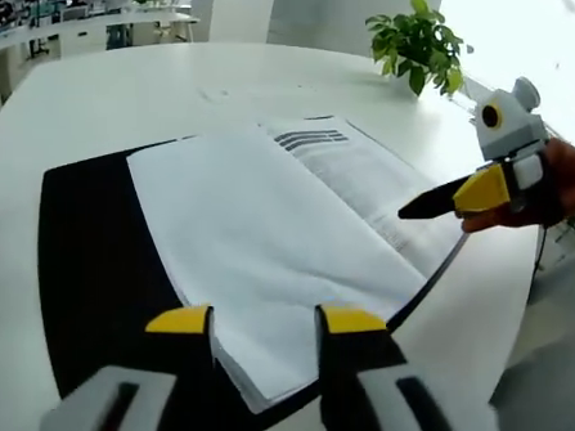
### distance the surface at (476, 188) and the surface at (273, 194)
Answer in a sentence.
The segment joining the surface at (476, 188) and the surface at (273, 194) has a length of 189mm.

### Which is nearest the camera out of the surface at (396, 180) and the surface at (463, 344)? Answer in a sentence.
The nearer to the camera, of the surface at (396, 180) and the surface at (463, 344), is the surface at (463, 344).

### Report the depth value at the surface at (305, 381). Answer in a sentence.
Measured from the camera, the surface at (305, 381) is 152mm away.

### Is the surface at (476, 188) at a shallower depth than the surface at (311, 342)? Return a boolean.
True

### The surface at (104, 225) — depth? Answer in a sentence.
The depth of the surface at (104, 225) is 202mm.

